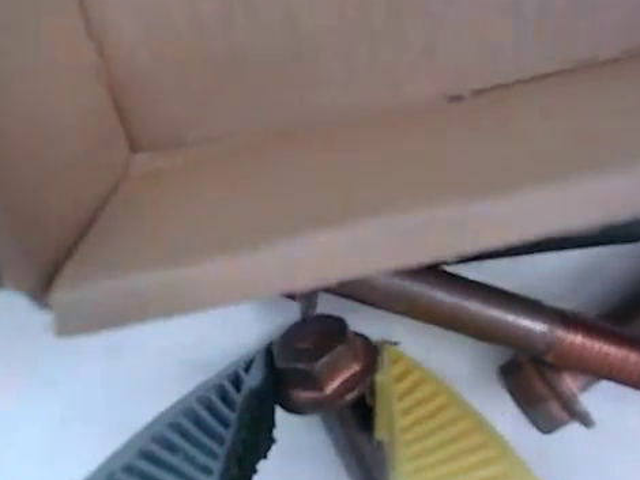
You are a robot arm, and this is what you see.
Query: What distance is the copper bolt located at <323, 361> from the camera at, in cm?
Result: 11.6 centimeters.
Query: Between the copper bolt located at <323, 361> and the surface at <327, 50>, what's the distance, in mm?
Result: I'd say 57 millimeters.
